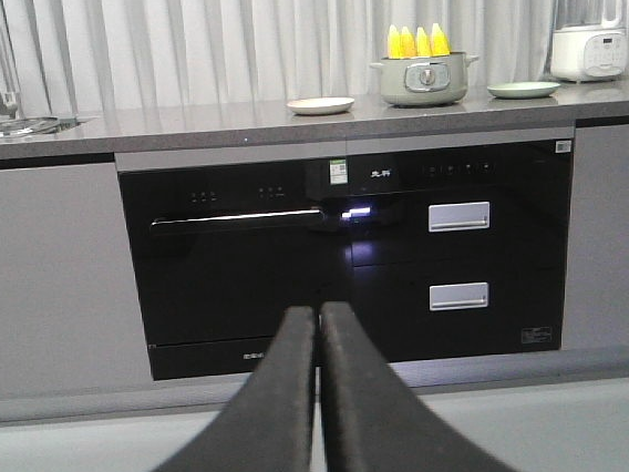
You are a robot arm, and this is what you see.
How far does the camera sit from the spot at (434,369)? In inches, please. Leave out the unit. 64.6
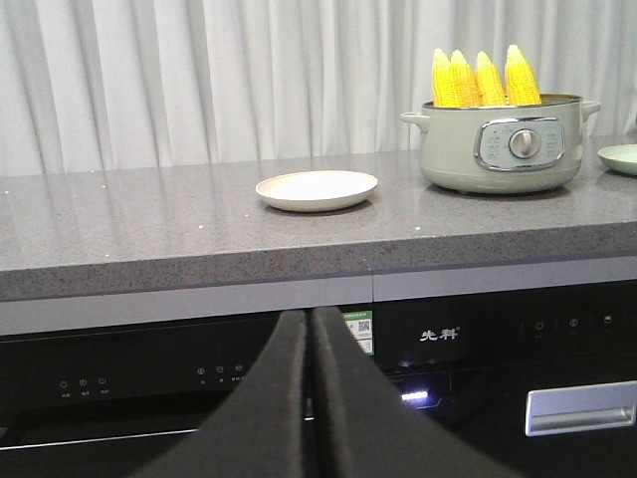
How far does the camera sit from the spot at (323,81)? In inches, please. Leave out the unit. 46.0
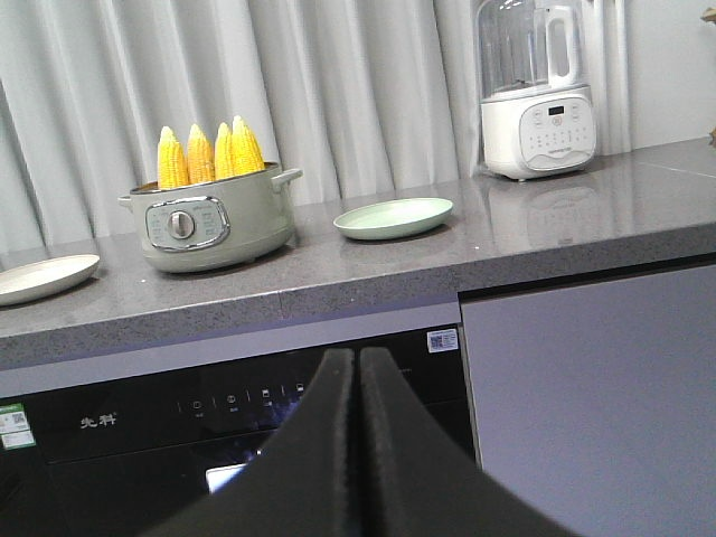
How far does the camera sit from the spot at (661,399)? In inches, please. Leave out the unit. 29.9
